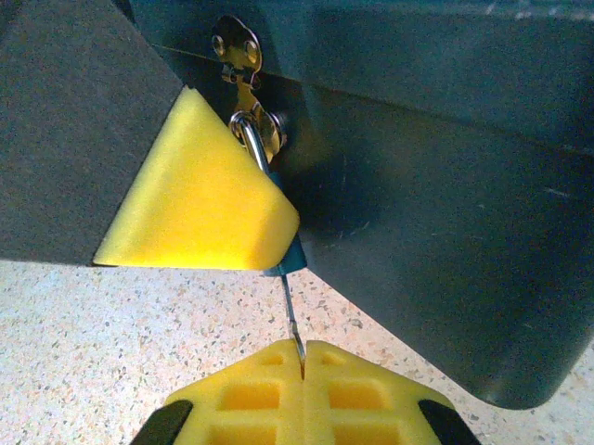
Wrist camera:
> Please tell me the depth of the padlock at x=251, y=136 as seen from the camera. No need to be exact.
4 in
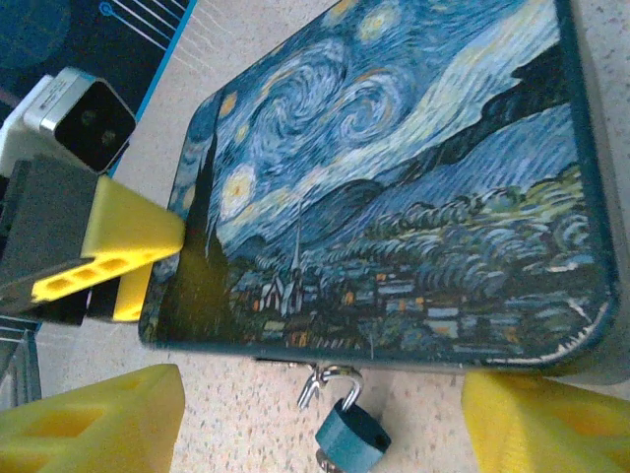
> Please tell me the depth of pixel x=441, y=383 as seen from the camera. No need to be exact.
6 in
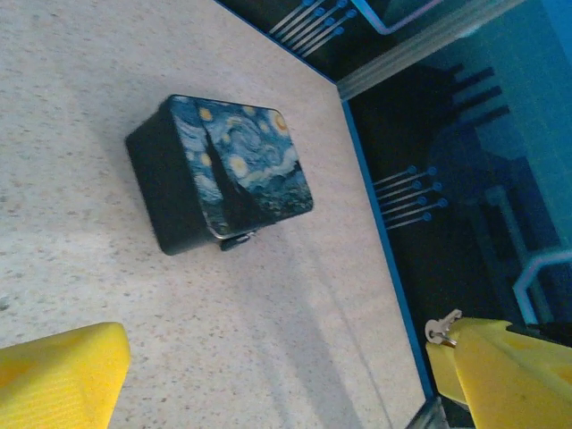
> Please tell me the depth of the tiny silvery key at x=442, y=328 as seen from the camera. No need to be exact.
8 in
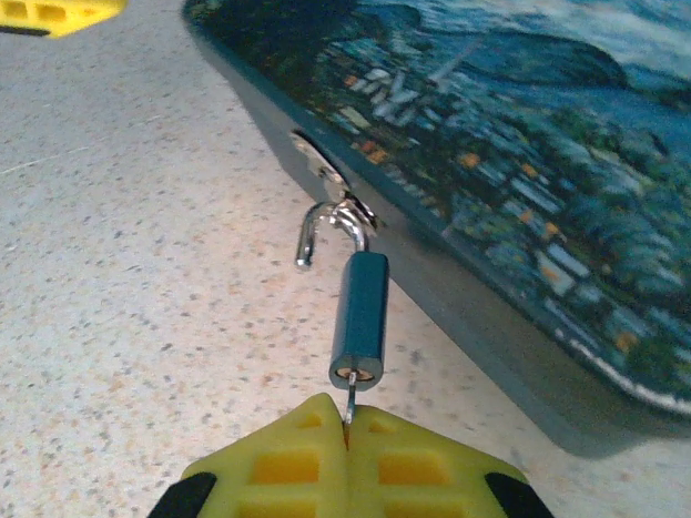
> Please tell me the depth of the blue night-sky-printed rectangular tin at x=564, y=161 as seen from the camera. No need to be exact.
3 in
